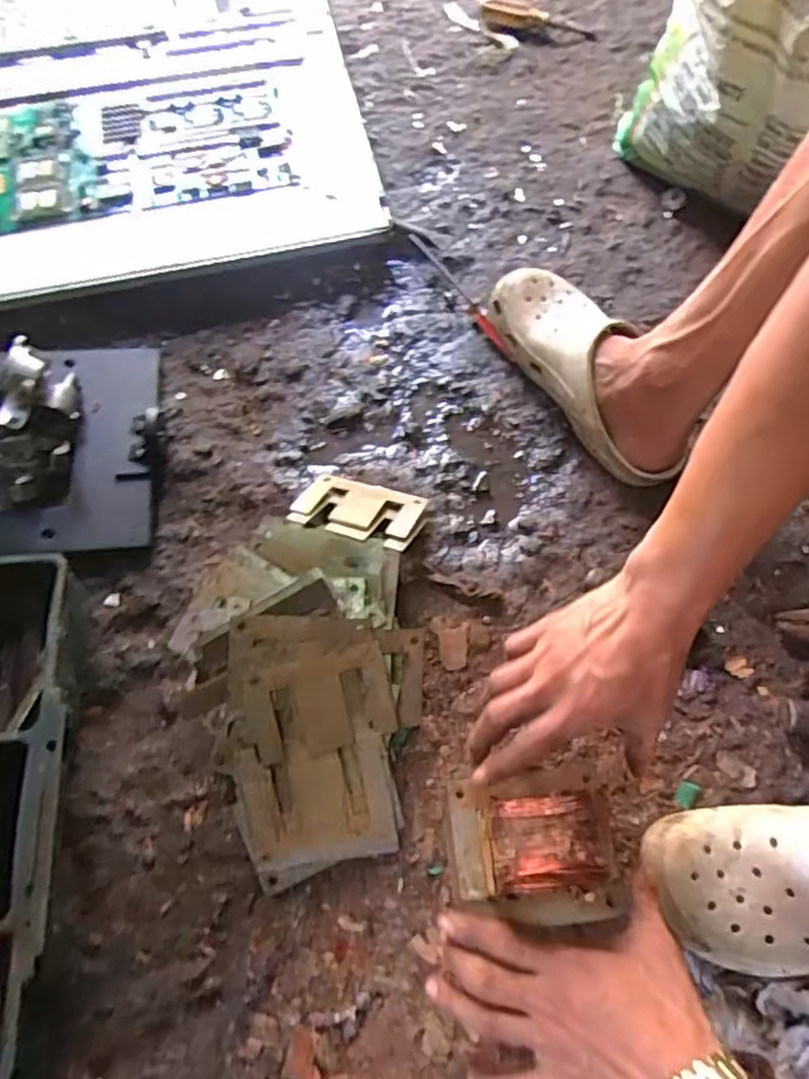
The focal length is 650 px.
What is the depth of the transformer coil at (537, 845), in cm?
43.3
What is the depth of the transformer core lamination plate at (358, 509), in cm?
62.0
